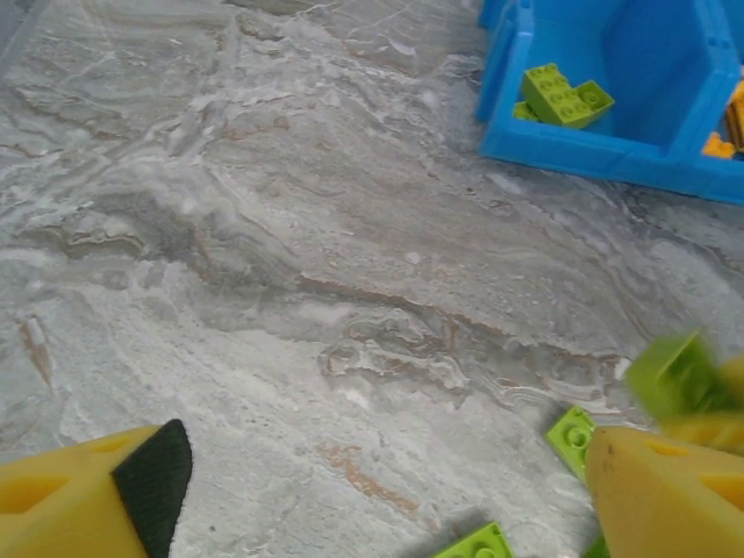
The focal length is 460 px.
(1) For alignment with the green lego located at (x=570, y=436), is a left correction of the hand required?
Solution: No
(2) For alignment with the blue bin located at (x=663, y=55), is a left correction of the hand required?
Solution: No
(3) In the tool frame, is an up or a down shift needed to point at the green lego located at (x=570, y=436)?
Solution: In the tool frame, the vertical direction toward the green lego located at (x=570, y=436) is down.
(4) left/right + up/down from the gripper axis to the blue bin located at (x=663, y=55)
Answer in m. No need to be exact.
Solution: The in-plane displacement from the gripper axis to the blue bin located at (x=663, y=55) amounts to 0.24 m to the right and 0.08 m up.
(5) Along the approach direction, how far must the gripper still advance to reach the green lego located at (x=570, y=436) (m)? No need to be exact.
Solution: Ignoring sideways offset, the green lego located at (x=570, y=436) is ahead of the fingertips along the approach axis by 0.16 m.
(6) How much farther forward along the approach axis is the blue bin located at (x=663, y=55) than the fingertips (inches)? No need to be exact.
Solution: The approach-axis offset between the TCP and the blue bin located at (x=663, y=55) is 14 in.
